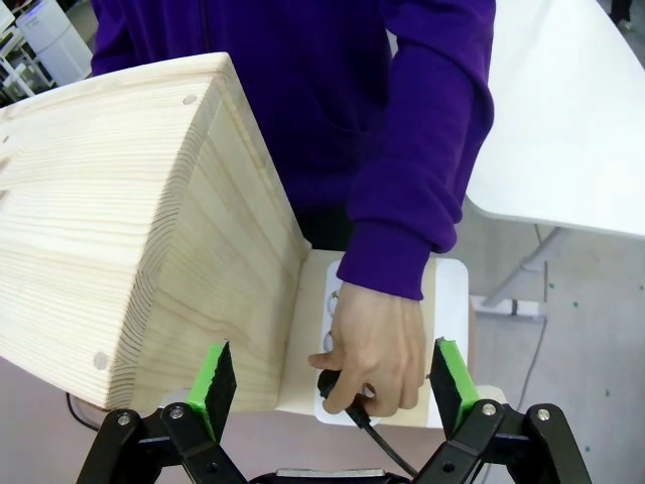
Of the power strip at (448, 304) and point (458, 132), nearest the camera position is point (458, 132).
Along the camera's viewing axis, point (215, 373) is 12.0 centimeters out.
The distance from the camera to point (454, 266) is 42.3 centimeters.
